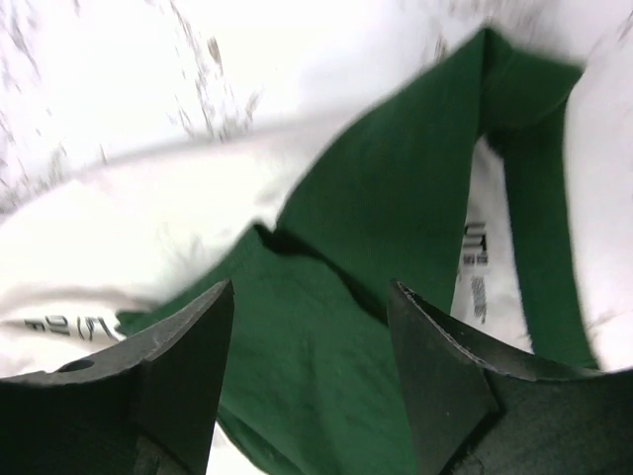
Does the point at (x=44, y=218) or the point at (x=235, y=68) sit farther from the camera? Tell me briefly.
The point at (x=44, y=218) is deeper.
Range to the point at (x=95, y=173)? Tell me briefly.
The camera is 10.7 inches from the point at (x=95, y=173).
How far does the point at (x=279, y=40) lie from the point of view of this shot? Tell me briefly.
About 8.1 inches.
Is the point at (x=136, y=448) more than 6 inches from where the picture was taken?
no
